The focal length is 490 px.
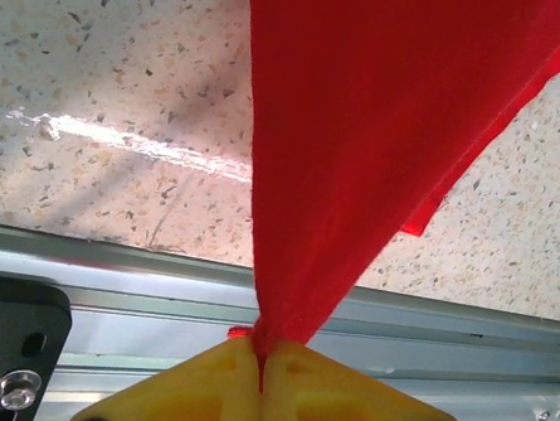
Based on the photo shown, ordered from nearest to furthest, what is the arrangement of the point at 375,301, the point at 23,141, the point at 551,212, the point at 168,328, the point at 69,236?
the point at 23,141 → the point at 69,236 → the point at 168,328 → the point at 375,301 → the point at 551,212

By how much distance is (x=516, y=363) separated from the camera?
34.4cm

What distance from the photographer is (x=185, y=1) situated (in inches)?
5.18

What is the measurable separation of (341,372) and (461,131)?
0.123m

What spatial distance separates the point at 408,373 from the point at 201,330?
0.477 feet

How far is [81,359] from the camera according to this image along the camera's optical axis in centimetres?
18.2

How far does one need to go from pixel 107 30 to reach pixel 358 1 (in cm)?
7.4

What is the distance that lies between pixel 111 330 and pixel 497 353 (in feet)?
0.825

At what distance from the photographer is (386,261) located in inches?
8.94

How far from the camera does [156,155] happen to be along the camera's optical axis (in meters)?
0.152

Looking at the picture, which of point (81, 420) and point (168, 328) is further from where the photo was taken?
point (168, 328)

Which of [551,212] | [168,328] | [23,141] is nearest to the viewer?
[23,141]

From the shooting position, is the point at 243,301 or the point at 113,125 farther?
the point at 243,301

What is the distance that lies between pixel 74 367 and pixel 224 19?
137 millimetres

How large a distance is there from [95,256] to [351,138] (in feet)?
0.307

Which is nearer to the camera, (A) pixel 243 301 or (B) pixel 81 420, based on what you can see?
(B) pixel 81 420

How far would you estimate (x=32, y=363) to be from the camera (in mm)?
167

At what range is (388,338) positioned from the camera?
0.856ft

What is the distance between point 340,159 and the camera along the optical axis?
162mm

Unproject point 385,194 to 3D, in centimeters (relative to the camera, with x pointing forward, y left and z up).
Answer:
(17.3, -3.7, 0.6)

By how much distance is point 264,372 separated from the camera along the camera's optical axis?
3.03 inches

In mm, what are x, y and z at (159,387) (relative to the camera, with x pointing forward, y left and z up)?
(71, 18, -26)

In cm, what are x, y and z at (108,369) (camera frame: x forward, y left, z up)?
(19.0, 6.7, -6.2)
